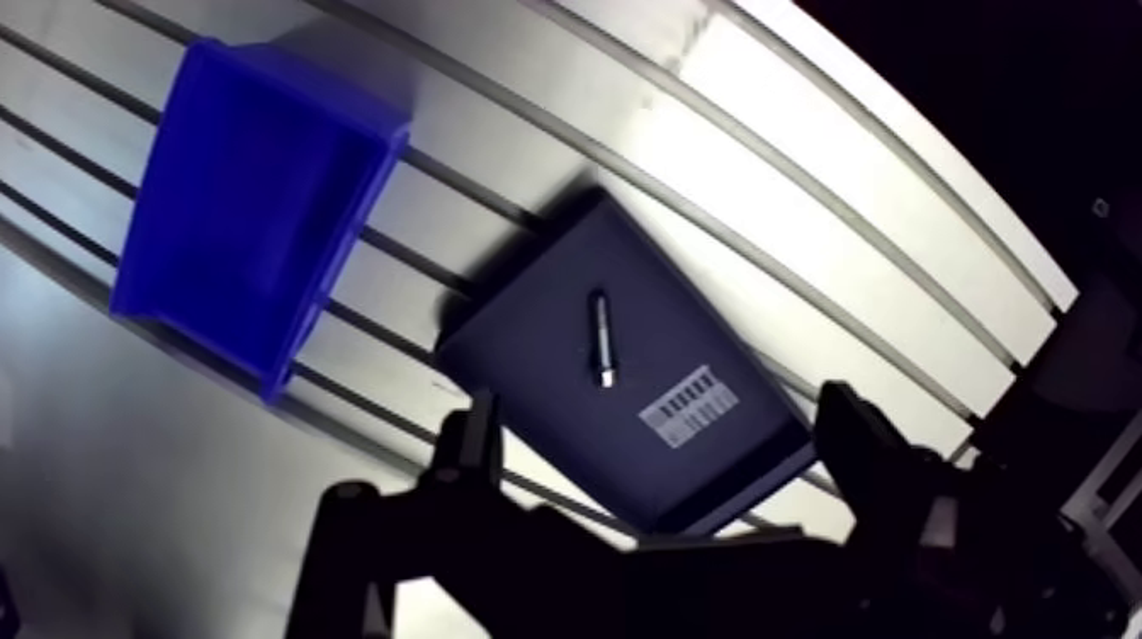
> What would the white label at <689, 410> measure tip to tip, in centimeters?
Around 5 centimeters
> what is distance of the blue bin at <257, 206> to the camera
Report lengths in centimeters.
Around 33 centimeters
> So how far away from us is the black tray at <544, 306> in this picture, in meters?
Around 0.35 meters
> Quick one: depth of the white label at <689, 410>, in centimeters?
Around 38 centimeters
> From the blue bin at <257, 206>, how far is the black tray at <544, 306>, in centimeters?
Around 17 centimeters
